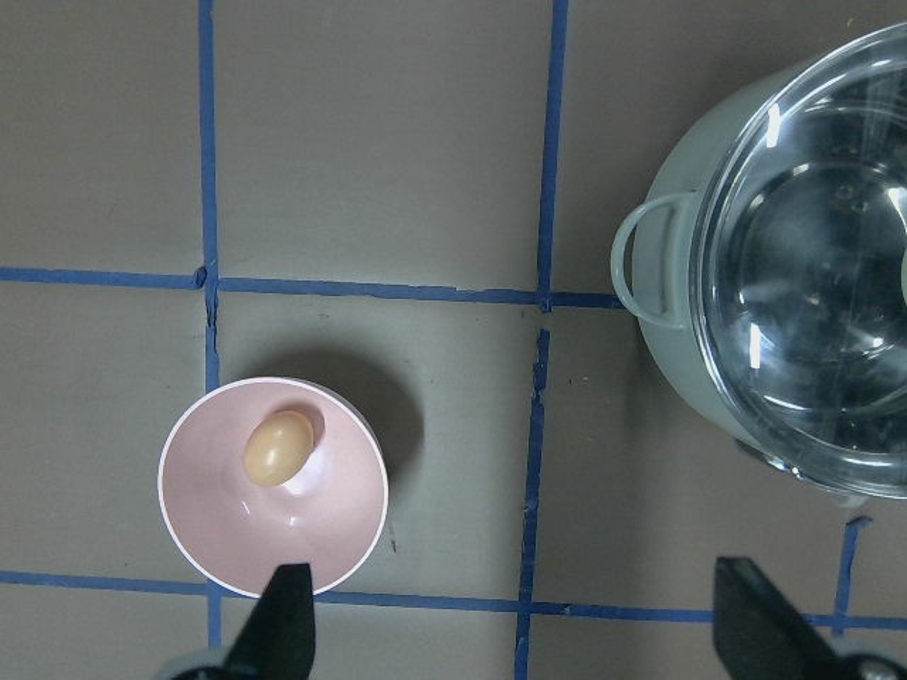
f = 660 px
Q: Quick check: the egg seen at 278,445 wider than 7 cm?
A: No
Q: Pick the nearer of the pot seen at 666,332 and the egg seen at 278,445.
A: The pot
